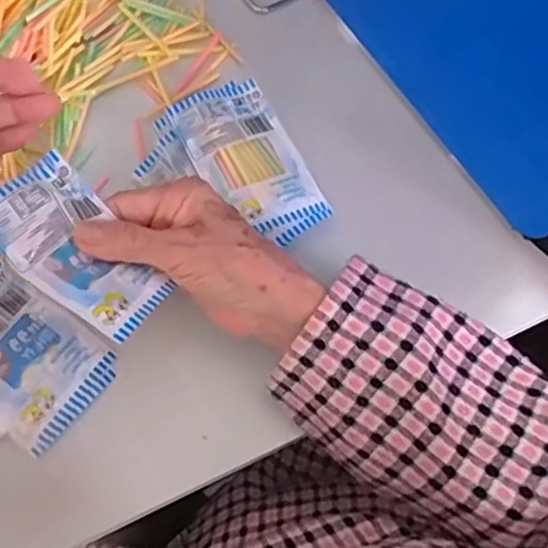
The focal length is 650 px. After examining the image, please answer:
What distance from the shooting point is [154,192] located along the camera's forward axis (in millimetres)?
343

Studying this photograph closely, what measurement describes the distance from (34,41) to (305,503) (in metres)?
0.364

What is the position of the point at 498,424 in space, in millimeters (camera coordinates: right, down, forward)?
(110, 74, 345)

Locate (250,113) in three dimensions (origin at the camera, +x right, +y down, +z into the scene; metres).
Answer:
(-0.016, -0.105, 0.424)

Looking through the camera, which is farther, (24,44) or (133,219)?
(24,44)

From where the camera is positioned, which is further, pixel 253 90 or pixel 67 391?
pixel 253 90

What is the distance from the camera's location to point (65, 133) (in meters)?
0.427

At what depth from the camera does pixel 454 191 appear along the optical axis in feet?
1.453

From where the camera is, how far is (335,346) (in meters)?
0.338

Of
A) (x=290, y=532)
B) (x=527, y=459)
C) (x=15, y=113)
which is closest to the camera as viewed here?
(x=15, y=113)

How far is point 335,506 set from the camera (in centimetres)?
44.0

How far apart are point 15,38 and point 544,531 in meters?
0.429

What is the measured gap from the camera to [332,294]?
1.110ft

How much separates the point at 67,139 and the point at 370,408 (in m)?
0.260

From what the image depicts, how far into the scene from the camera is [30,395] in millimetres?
361

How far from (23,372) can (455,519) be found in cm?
24.6

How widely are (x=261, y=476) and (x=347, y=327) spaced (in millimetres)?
207

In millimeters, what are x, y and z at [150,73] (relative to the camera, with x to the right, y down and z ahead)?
(-87, -141, 446)

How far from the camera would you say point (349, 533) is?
1.305 feet

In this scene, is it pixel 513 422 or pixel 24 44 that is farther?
pixel 24 44

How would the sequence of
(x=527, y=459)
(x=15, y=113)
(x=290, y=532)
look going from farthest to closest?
(x=290, y=532), (x=527, y=459), (x=15, y=113)

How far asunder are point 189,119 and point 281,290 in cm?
14.7

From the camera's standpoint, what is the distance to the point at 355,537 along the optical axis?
396mm
